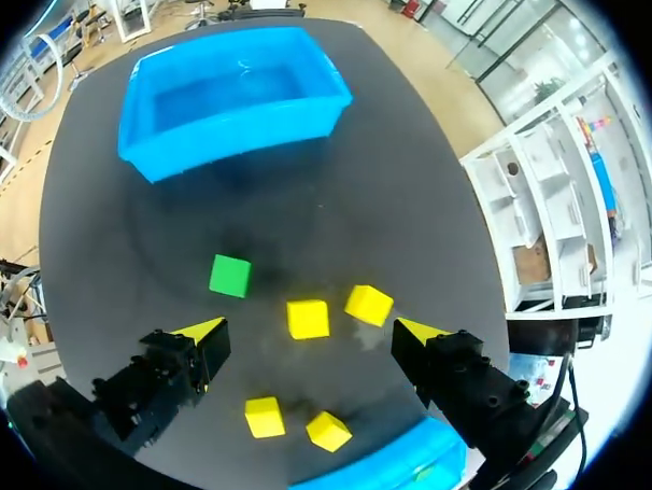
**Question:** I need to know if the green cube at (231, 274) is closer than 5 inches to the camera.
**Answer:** No

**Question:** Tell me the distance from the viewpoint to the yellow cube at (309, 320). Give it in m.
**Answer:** Roughly 0.179 metres

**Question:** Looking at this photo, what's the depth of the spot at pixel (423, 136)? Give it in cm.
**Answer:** Roughly 29.3 centimetres

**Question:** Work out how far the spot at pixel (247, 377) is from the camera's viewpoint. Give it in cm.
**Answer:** Roughly 18.1 centimetres

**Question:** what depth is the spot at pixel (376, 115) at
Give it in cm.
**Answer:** Roughly 27.8 centimetres

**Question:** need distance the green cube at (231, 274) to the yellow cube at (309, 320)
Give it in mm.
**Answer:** Roughly 73 millimetres

